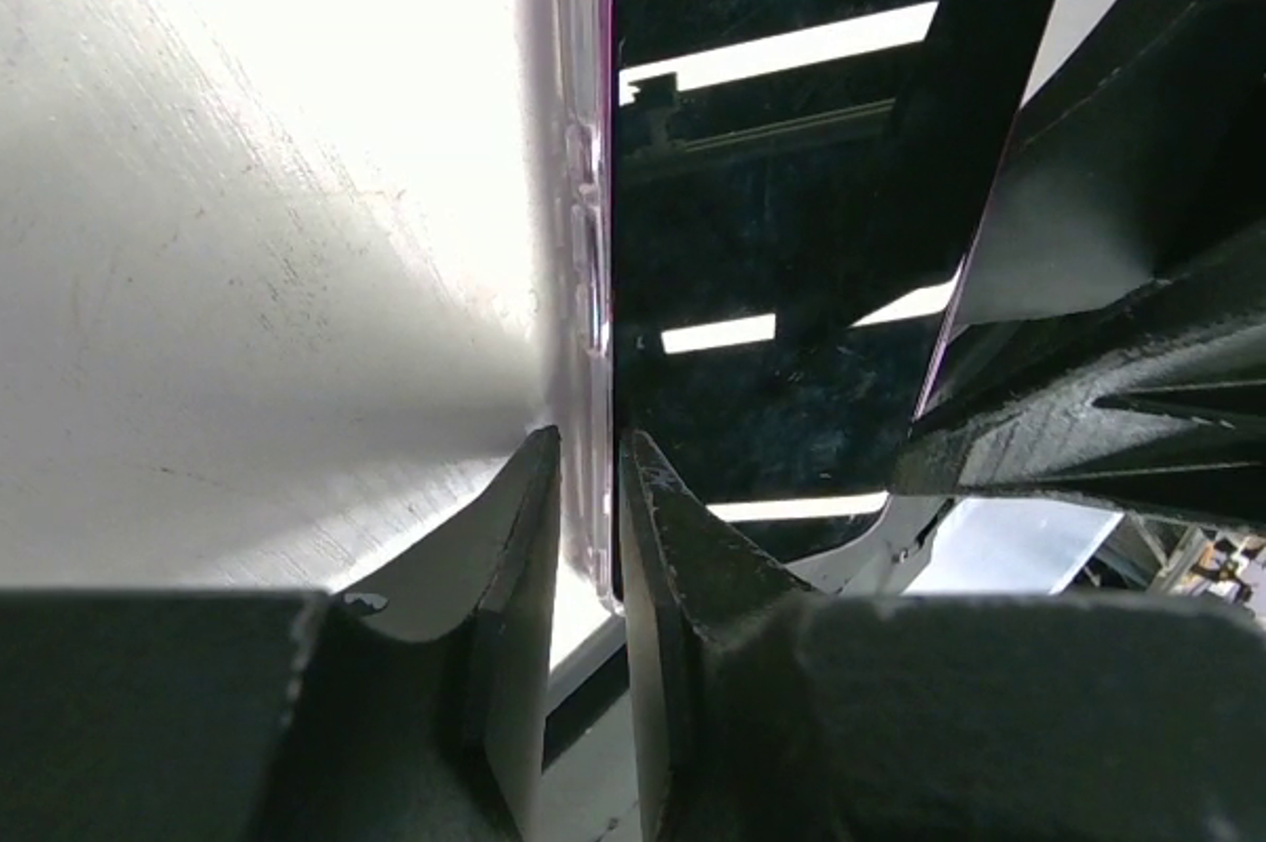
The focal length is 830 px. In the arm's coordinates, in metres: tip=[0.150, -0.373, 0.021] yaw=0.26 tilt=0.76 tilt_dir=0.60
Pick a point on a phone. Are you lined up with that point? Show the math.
Phone: pixel (824, 45)
Where the gripper would land if it went straight down: (578, 439)
Offset right in the picture: about 0.032 m
Offset up in the picture: about 0.068 m
Picture right, in the arm's axes = (cos(yaw), sin(yaw)) = (cos(0.26), sin(0.26)) = (0.966, 0.257)
Picture up, in the arm's axes = (-sin(yaw), cos(yaw)) = (-0.257, 0.966)
Move = offset right * picture right + offset up * picture up = 0.032 * (0.966, 0.257) + 0.068 * (-0.257, 0.966) = (0.013, 0.074) m
Target = tip + move = (0.150, -0.373) + (0.013, 0.074) = (0.163, -0.299) m
Length of the move = sqrt(0.013^2 + 0.074^2) = 0.075 m
Lined up (within 0.02 m)? 0.075 >= 0.02, so no
